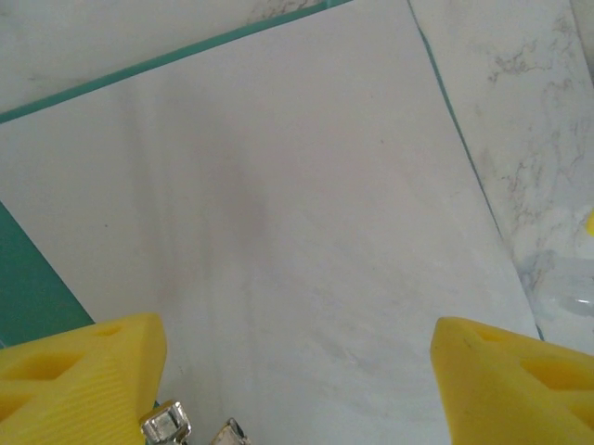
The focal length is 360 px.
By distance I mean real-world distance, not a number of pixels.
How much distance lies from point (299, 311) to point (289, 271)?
1.7 centimetres

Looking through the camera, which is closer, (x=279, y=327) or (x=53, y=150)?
(x=53, y=150)

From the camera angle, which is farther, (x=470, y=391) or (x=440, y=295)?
(x=440, y=295)

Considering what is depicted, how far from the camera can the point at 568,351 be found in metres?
0.071

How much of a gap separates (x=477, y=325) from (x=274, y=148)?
0.315ft

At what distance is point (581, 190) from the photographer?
13.20 inches

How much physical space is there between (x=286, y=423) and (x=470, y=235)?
154mm

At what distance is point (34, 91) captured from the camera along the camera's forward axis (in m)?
0.102

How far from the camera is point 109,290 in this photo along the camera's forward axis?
0.109 metres

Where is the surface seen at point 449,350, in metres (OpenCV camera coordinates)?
(0.036, 0.031, 0.085)

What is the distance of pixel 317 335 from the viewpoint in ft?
0.496

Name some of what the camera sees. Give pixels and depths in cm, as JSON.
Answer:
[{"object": "sheet", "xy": [278, 204], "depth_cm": 14.5}]

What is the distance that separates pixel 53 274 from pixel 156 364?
4.0 cm

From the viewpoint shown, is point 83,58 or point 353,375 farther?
point 353,375

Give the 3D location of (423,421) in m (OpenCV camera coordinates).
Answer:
(0.066, 0.103, 0.185)

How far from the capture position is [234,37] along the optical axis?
13.9 centimetres

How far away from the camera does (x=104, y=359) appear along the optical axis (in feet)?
0.223

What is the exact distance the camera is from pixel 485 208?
0.768 ft
